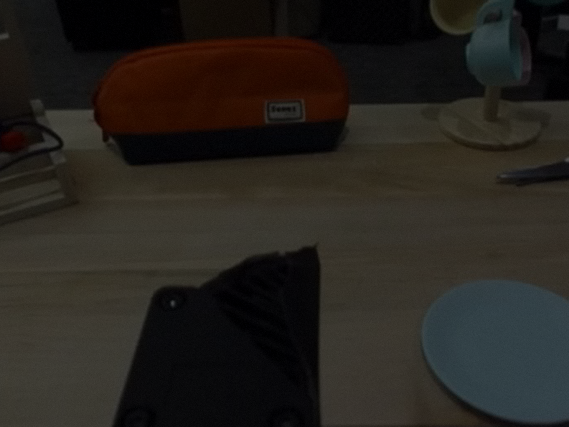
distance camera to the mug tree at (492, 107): 0.584 meters
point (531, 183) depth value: 0.520 meters
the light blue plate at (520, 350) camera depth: 0.365 meters
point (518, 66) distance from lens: 0.532 meters
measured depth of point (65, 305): 0.427 meters
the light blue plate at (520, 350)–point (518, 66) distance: 0.282 meters
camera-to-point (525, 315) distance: 0.387 meters
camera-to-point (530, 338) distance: 0.371 meters
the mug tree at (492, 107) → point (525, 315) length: 0.266 meters
